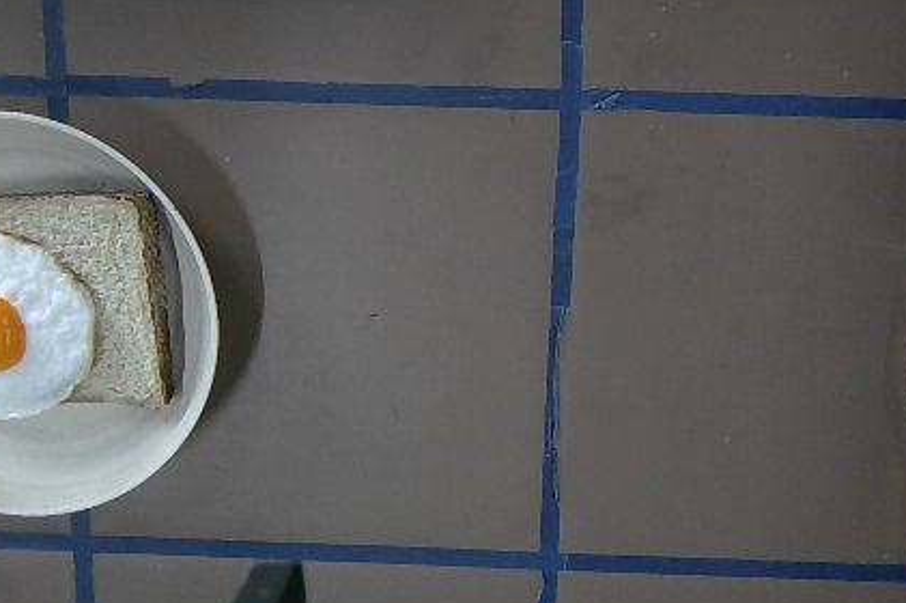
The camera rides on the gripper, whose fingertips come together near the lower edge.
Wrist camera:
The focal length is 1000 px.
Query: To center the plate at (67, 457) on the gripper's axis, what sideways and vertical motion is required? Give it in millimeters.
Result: It's 245 millimeters left and 99 millimeters down.
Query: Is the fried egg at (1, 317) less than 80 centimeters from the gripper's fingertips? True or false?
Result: true
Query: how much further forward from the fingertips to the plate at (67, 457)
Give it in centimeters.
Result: 33.3 centimeters along the approach axis.
